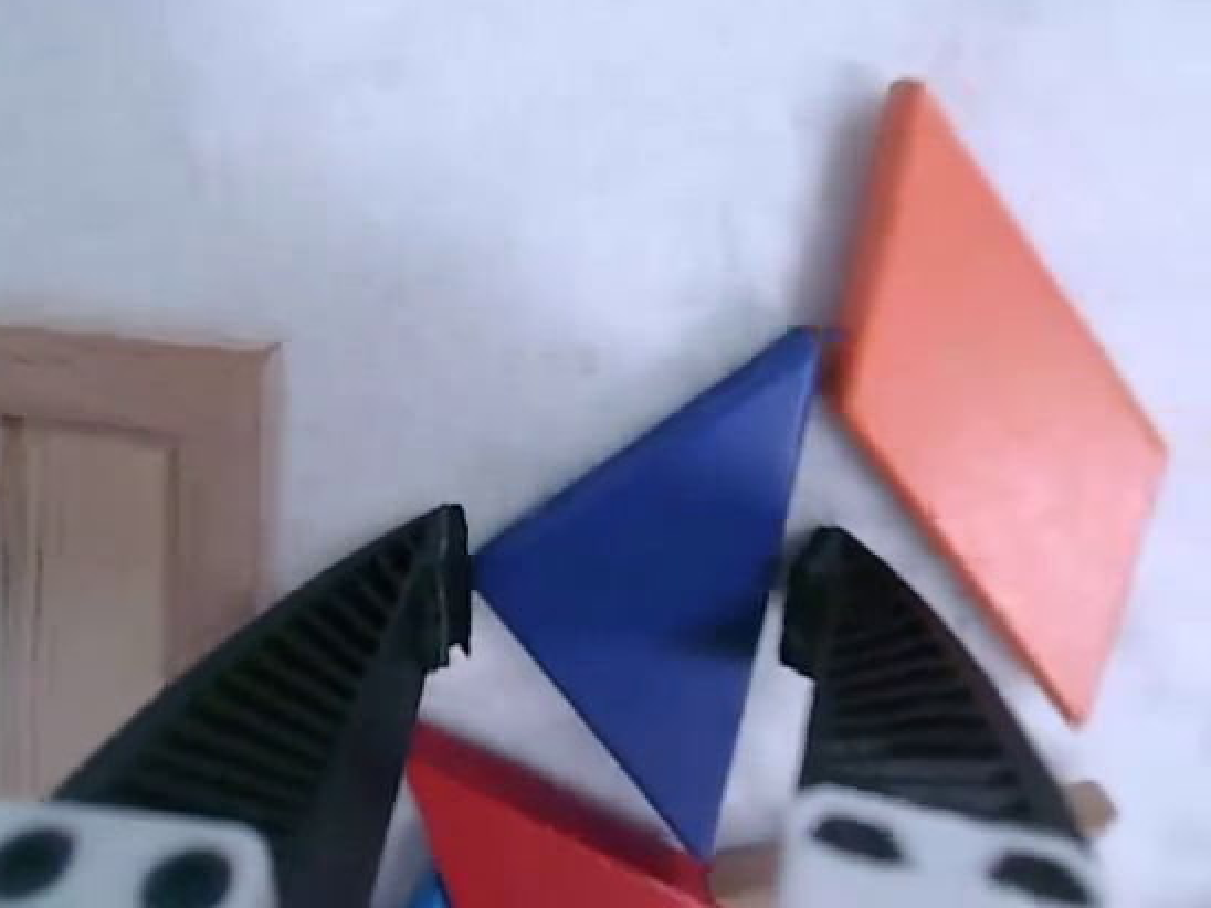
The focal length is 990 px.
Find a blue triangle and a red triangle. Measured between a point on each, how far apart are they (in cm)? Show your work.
Blue triangle: at (633, 582), depth ≈ 11.5 cm
Red triangle: at (516, 842), depth ≈ 12.3 cm
Difference across the image ≈ 3.6 cm
Depth difference = 12.3 − 11.5 = 0.8 cm
Total distance = √(difference across the image² + depth difference²) = √(3.6² + 0.8²) = 3.7 cm
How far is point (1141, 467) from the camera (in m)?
0.11
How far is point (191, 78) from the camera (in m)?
0.11
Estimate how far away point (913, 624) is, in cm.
10.0
